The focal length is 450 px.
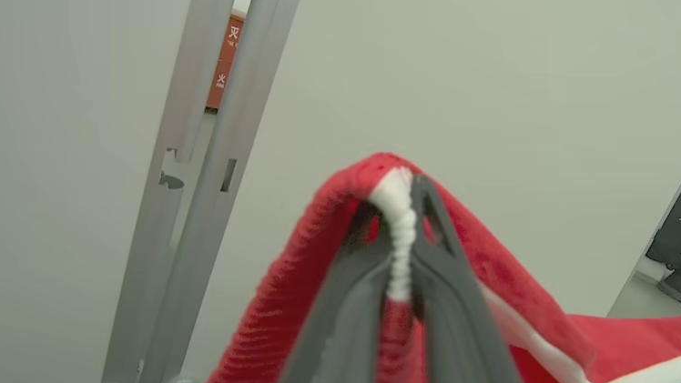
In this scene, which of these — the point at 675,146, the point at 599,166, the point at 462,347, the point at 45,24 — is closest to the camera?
the point at 462,347

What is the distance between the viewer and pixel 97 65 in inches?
13.72

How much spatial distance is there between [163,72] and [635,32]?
65.3 cm

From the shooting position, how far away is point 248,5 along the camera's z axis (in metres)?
0.38

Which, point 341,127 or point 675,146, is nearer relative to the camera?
point 341,127

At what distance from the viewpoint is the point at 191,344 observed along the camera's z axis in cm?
51.1

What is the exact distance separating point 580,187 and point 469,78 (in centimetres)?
35.8

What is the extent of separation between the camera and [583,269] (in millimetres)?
859

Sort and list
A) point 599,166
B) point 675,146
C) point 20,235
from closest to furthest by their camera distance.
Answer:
1. point 20,235
2. point 599,166
3. point 675,146

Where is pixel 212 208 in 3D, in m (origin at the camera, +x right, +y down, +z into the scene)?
(-0.124, 0.016, 0.449)

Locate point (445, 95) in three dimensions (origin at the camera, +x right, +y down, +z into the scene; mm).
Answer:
(124, -113, 511)

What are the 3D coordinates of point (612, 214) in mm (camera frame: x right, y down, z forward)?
(528, 45, 818)

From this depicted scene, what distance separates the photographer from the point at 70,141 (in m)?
0.36

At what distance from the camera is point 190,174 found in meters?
0.42

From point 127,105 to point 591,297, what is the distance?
95.7cm

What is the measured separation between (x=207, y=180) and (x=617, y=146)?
67.7 centimetres

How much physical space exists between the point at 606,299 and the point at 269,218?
0.87 m

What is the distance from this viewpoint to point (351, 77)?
448 mm

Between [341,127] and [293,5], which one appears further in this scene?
[341,127]

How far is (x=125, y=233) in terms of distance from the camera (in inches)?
16.52

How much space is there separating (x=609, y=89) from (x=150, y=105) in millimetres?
641

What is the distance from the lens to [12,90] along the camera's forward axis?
13.10 inches
